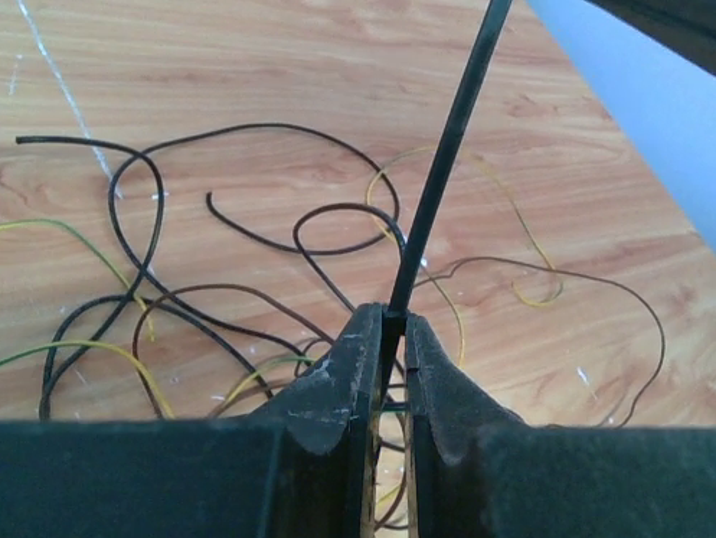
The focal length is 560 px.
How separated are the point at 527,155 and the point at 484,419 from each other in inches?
17.82

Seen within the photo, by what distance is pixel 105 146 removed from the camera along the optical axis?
0.30 metres

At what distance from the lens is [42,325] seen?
0.804 ft

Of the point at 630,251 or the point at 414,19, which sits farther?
the point at 414,19

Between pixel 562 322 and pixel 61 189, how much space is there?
32.1cm

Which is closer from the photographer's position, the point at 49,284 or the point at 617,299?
the point at 49,284

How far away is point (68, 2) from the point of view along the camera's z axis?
35.0 centimetres

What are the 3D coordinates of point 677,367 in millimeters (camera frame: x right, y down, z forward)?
(251, 77, 426)

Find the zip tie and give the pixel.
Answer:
(450, 143)

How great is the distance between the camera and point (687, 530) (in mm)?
30

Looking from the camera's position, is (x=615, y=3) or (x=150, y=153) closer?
(x=615, y=3)

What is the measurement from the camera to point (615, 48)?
675 millimetres

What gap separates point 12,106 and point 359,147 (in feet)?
0.67

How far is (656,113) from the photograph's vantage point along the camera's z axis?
0.65m

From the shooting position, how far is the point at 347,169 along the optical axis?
38.0 cm

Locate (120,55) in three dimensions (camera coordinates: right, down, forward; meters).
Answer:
(-0.144, -0.129, 0.345)

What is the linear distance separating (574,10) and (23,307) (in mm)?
724

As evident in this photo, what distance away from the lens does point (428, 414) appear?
82 mm
